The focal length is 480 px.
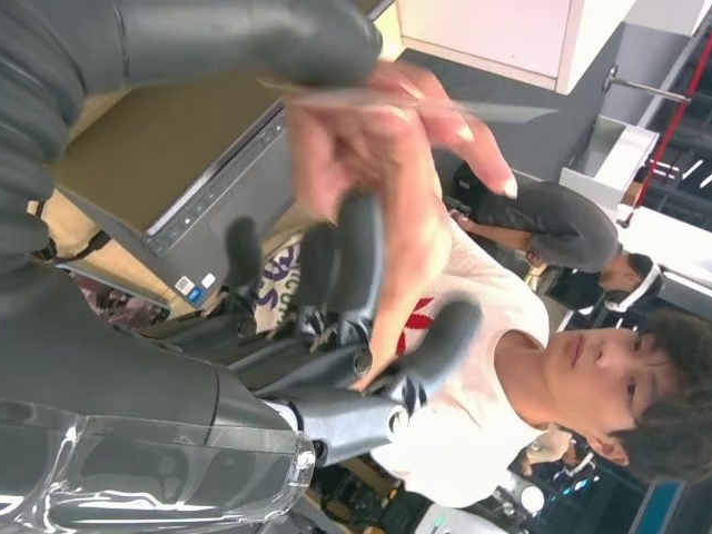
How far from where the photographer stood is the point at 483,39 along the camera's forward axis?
57.4cm

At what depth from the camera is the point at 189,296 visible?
588 millimetres

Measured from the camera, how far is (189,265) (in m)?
0.566

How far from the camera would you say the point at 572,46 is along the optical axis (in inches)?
20.14

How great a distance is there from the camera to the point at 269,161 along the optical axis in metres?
0.600

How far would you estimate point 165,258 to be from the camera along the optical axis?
0.532 metres

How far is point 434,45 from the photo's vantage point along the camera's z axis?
2.055ft

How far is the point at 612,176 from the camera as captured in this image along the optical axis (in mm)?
3706

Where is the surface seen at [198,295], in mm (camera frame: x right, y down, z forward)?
(-195, 35, 600)

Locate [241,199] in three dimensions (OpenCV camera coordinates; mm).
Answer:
(-138, -82, 588)

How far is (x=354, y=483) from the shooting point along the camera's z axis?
6.718 feet
